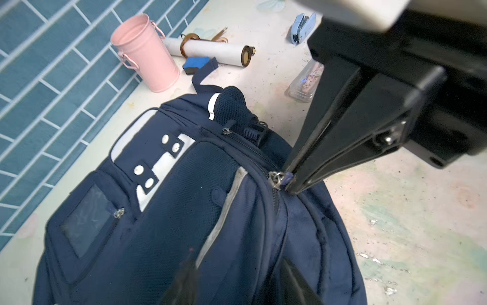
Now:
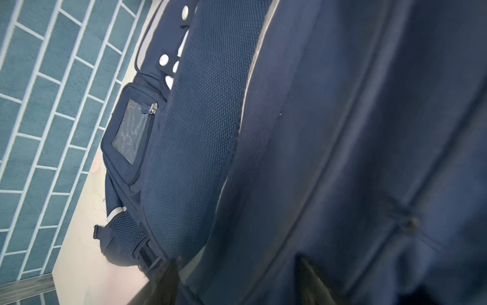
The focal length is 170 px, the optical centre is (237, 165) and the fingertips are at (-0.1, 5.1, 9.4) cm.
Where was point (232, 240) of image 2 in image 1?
out of view
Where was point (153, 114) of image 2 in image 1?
[117, 218]
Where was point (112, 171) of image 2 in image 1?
[52, 262]
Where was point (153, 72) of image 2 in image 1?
[126, 172]
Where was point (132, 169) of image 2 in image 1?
[78, 264]
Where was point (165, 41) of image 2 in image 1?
[144, 151]
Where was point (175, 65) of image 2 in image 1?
[149, 181]
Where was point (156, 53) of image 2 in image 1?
[133, 158]
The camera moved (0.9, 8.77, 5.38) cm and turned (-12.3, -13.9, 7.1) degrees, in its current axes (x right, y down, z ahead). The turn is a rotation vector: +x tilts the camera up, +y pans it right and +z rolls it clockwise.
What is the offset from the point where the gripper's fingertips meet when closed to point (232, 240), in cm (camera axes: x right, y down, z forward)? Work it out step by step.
In image 1: out of view, so can't triangulate
Estimated depth ≈ 11.0 cm
Right of the camera ≈ -0.3 cm
Down from the camera ≈ 4.5 cm
From the fingertips = (right, down, depth) - fingertips = (-0.3, 4.5, 11.0) - (-0.1, 5.1, 9.4) = (-0.2, -0.6, 1.6) cm
Between the fingers? no
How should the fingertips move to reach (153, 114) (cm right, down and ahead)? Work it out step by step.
In image 1: (117, 218)
Lens distortion: small, but non-square pixels can throw off triangulation
Estimated depth ≈ 22.6 cm
Right of the camera ≈ -11.2 cm
Down from the camera ≈ -6.3 cm
From the fingertips = (right, down, depth) - fingertips = (-11.2, -6.3, 22.6) - (-0.1, 5.1, 9.4) = (-11.1, -11.4, 13.2) cm
Between the fingers? no
